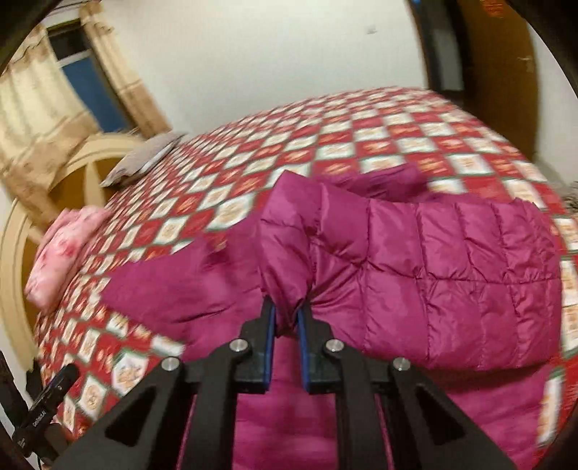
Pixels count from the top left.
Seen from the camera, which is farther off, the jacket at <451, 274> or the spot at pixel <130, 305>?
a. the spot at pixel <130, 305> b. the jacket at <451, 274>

a

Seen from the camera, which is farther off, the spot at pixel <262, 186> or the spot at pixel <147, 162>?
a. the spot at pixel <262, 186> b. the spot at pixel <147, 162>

b

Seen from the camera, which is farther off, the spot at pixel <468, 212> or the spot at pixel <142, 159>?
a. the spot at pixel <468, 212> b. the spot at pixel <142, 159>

b

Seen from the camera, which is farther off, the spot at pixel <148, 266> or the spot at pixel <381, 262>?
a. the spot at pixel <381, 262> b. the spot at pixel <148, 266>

b

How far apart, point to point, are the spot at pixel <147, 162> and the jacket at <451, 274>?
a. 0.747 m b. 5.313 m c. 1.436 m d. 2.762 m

c

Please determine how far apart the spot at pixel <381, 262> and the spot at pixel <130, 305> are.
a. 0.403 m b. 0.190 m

a

